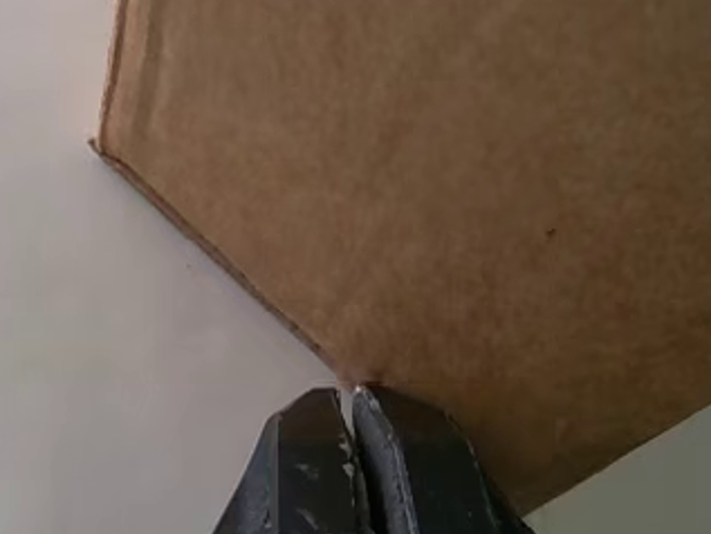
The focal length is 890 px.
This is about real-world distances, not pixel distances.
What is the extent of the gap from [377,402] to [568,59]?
0.04m

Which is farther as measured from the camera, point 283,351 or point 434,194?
point 283,351

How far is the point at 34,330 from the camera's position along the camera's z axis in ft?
0.32

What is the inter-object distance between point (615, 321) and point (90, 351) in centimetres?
5.7

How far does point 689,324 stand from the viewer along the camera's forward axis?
0.07m

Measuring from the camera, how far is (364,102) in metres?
0.08

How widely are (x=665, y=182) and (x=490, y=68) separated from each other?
0.01m

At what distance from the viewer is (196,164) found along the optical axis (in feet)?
0.32

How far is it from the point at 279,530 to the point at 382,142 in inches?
1.34

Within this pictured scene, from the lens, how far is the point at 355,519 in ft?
0.24

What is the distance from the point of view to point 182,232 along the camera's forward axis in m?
0.11

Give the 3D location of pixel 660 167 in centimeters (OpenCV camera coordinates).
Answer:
(2.1, -0.7, 6.5)

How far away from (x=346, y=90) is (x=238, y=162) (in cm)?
2.0

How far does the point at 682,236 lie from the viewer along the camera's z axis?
2.62 inches

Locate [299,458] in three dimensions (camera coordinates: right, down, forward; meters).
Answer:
(-0.005, 0.018, 0.081)

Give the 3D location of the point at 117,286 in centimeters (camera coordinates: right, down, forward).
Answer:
(-2.9, 0.2, 10.5)

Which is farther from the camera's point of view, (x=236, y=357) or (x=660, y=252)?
(x=236, y=357)

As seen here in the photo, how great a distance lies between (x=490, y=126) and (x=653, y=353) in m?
0.02

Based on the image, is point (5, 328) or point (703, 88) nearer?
point (703, 88)

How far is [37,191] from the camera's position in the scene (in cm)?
10.8

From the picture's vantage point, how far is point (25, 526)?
85 mm
